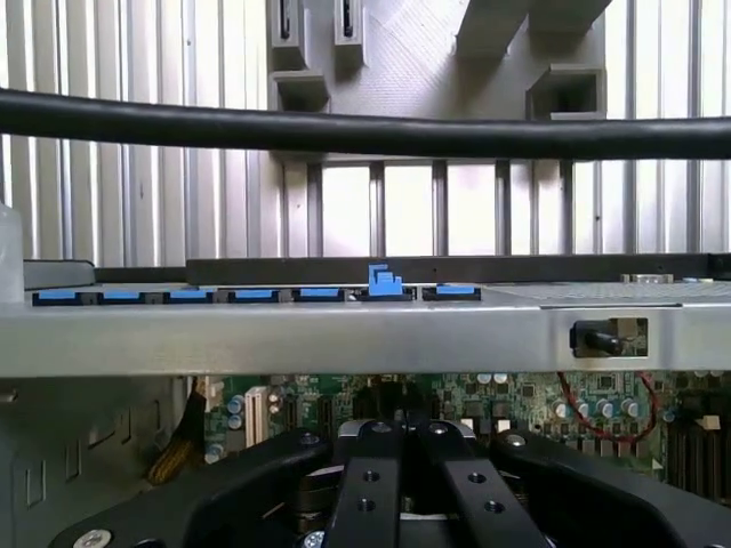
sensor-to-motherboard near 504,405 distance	10.2 inches
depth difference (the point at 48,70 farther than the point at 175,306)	6.3 inches
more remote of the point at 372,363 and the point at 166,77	the point at 166,77
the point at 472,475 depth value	3.5 inches
